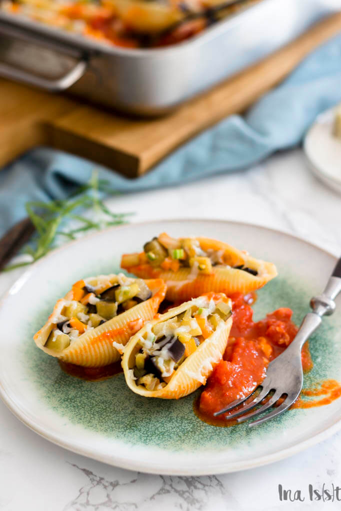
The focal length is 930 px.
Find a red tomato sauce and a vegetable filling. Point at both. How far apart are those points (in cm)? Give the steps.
Red tomato sauce: at (247, 356), depth: about 40.4 cm
Vegetable filling: at (181, 256), depth: about 42.9 cm
Offset in the image plane: about 5.2 cm
Depth offset = 42.9 - 40.4 = 2.5 cm
Total distance = sqrt(offset in the image plane^2 + depth offset^2) = sqrt(5.2^2 + 2.5^2) = 5.8 cm
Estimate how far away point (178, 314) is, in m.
0.400
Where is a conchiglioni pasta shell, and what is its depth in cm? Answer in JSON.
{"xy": [216, 280], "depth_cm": 42.7}
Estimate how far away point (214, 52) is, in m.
0.598
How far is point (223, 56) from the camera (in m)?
0.610
